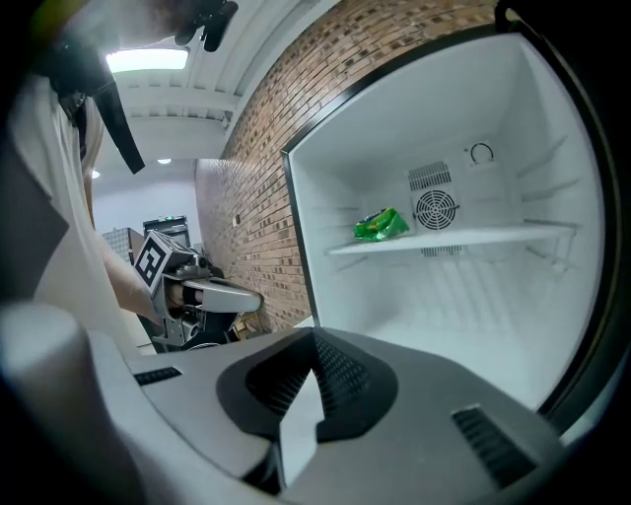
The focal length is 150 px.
In this image, the depth of the point at (290, 298) is roughly 39.8 inches.
The point at (189, 203) and the point at (420, 338) are 222.1 inches apart.
When the point at (267, 226) and the point at (189, 203) are compared by distance to the camera, the closer is the point at (267, 226).
